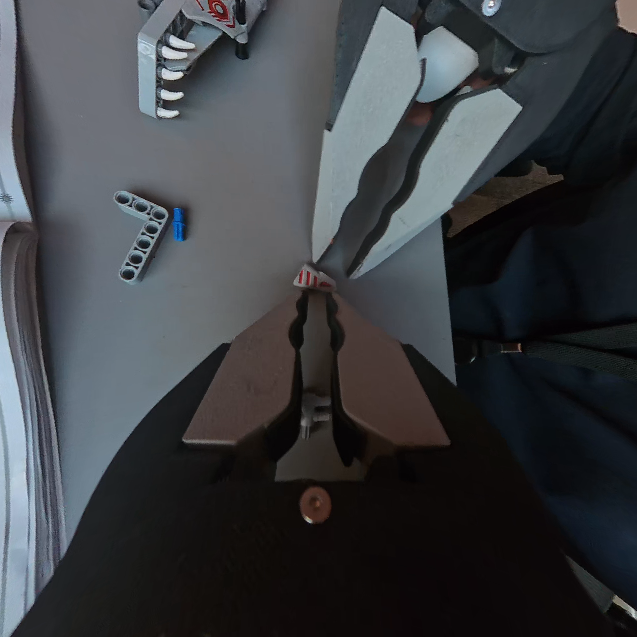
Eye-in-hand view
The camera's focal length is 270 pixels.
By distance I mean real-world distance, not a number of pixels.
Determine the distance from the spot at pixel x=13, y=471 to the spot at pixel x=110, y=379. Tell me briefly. 4.2 cm or so.
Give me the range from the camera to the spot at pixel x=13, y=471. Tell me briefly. Approximately 10.1 cm.
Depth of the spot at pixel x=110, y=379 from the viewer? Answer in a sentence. It's roughly 12.1 cm from the lens.
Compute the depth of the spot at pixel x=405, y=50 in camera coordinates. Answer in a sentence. I'd estimate 9.9 cm.
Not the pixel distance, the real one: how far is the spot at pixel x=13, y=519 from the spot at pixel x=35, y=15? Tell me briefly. 22.2 cm
